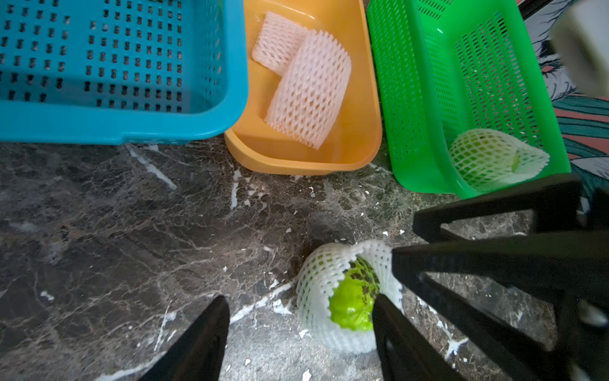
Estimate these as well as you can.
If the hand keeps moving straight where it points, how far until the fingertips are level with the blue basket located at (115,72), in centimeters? 16.2 centimeters
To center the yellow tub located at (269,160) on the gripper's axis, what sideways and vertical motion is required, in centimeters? left: 2.3 centimeters, up: 2.8 centimeters
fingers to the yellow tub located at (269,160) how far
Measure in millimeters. 103 millimeters
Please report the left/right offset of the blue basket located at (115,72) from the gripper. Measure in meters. left: 0.173 meters
